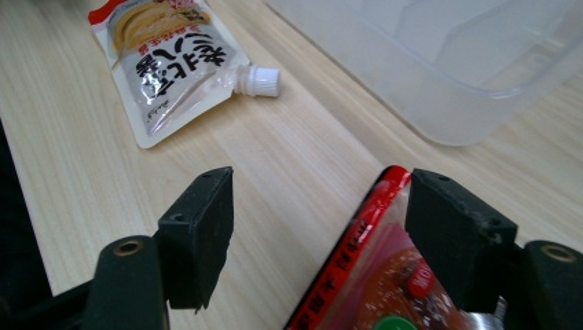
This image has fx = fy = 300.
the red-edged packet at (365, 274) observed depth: 12 centimetres
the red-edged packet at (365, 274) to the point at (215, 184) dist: 7 centimetres
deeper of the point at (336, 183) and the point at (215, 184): the point at (336, 183)
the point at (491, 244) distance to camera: 6 centimetres
